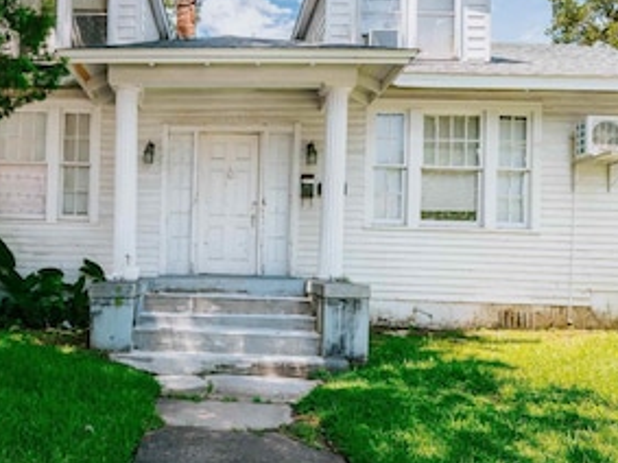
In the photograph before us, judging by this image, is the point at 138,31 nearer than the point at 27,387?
No

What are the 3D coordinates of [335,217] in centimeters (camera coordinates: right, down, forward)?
(21, -14, 661)

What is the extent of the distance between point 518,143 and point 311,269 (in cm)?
332

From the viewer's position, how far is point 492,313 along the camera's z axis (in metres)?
8.71

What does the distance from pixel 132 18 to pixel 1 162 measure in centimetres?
285

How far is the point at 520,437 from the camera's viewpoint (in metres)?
3.89

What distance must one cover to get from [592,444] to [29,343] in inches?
187

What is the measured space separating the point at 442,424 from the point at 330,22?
6.65m

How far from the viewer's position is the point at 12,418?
328cm

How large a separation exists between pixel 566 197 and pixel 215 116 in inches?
192

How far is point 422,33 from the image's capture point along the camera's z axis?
30.6 ft

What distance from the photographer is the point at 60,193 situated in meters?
7.81

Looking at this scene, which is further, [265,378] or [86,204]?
[86,204]

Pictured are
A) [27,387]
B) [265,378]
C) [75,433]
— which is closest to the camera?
[75,433]

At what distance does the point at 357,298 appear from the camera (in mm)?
6103

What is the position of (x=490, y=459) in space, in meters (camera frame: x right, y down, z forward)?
(0.93, 1.25, 3.42)

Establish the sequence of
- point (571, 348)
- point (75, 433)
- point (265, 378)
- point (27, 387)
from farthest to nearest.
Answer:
point (571, 348) → point (265, 378) → point (27, 387) → point (75, 433)

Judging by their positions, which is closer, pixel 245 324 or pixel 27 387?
pixel 27 387

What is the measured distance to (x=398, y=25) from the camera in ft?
30.4

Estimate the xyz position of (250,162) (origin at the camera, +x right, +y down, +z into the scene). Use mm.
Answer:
(-894, -949, 8229)

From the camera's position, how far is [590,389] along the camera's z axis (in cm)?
527

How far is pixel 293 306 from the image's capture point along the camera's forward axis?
6.60 meters

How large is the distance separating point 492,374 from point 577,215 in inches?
162
